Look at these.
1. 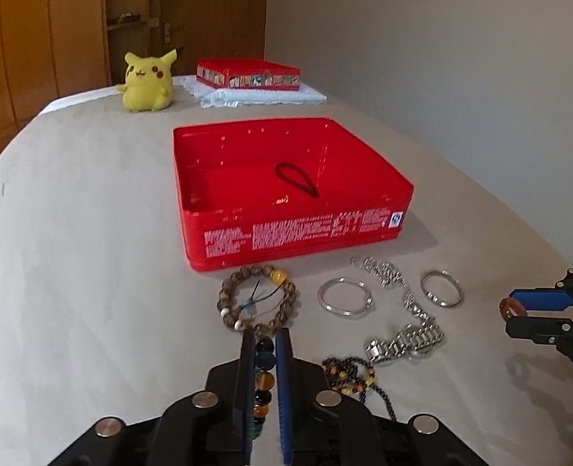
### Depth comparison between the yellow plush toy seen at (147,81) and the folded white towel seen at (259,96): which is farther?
folded white towel

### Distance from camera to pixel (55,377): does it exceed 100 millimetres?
Yes

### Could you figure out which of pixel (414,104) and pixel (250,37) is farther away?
pixel (250,37)

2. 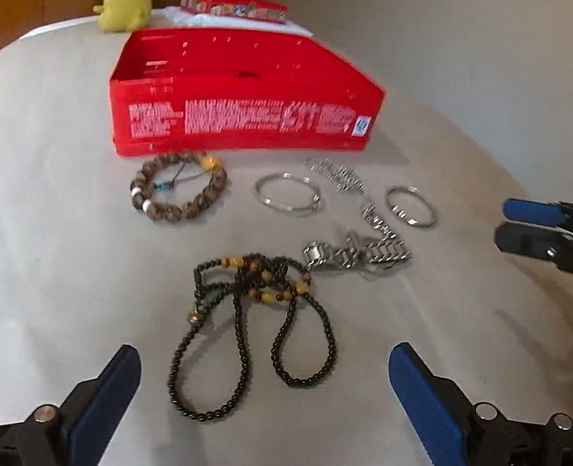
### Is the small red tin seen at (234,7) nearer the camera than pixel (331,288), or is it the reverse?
pixel (331,288)

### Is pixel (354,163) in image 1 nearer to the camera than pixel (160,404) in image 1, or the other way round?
pixel (160,404) in image 1

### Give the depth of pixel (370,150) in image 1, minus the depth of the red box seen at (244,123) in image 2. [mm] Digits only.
150

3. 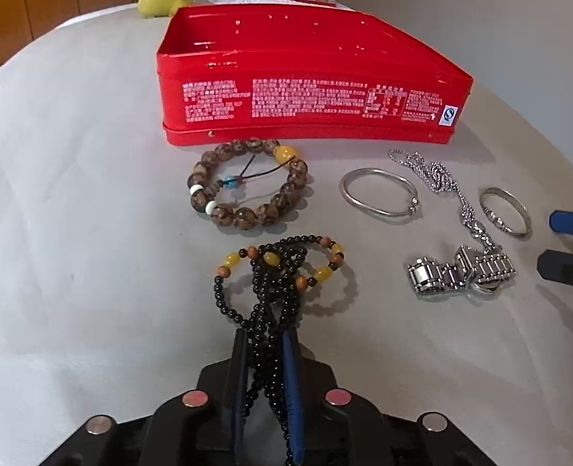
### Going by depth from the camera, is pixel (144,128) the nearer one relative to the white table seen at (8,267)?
No

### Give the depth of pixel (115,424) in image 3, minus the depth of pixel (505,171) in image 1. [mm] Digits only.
-874

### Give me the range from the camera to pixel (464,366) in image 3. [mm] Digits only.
121

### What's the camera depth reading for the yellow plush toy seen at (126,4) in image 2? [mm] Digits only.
502

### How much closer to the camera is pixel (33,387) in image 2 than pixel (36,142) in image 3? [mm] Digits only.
100

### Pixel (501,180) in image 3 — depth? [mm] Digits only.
234

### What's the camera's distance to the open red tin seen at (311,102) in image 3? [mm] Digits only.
204

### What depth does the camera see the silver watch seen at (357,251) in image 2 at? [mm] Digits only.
205

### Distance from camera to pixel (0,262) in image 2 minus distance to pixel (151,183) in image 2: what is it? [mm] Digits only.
-75

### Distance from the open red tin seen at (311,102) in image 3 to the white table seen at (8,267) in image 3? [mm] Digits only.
217

